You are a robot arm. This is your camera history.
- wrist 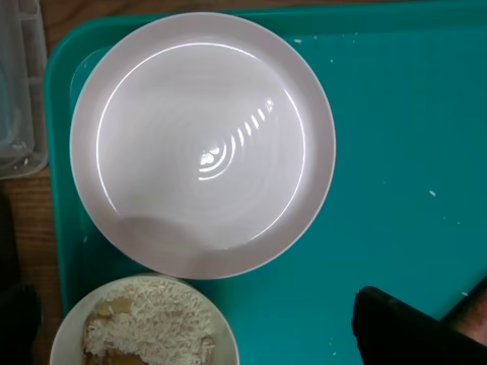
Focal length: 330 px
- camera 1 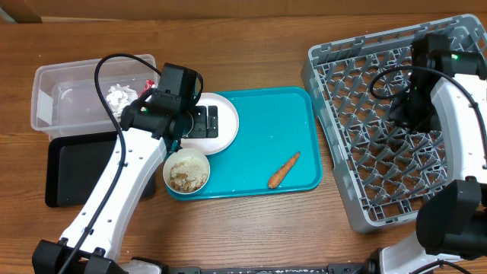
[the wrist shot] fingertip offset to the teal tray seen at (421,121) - Right by 18 centimeters; up by 0 centimeters; forward by 18 centimeters.
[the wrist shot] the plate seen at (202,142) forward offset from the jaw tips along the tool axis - 17 centimeters.
